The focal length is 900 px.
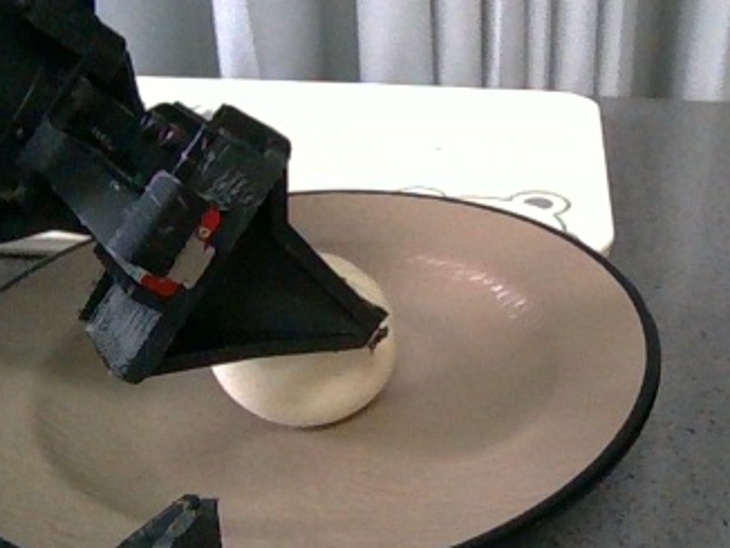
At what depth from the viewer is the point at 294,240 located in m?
0.257

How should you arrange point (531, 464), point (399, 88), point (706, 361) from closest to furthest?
1. point (531, 464)
2. point (706, 361)
3. point (399, 88)

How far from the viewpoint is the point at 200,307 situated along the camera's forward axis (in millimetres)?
250

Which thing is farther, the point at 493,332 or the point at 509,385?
the point at 493,332

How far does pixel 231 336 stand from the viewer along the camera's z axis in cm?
25.4

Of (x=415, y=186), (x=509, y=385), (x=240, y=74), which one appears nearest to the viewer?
(x=509, y=385)

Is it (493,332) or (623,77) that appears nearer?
(493,332)

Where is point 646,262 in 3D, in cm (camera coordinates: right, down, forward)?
(13.8, -0.6, 42.7)

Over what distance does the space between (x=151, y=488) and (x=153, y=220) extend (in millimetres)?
100

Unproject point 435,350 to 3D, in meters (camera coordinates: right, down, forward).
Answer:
(0.026, 0.028, 0.324)

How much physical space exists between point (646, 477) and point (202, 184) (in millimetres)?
171

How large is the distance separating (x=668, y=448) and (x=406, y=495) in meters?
0.101

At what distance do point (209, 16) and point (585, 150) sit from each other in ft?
1.171

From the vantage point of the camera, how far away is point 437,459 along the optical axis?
10.80 inches

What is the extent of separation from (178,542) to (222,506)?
0.583 feet

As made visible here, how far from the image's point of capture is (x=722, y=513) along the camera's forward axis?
26.6cm

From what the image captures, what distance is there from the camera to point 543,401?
27.2cm

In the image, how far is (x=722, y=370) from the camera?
0.340 m

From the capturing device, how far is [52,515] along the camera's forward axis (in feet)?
0.751

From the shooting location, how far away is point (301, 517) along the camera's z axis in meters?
0.257

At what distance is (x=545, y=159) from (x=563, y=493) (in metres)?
0.367

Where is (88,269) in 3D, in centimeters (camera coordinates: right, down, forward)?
(-9.9, -0.1, 34.2)

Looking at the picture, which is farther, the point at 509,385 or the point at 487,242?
the point at 487,242
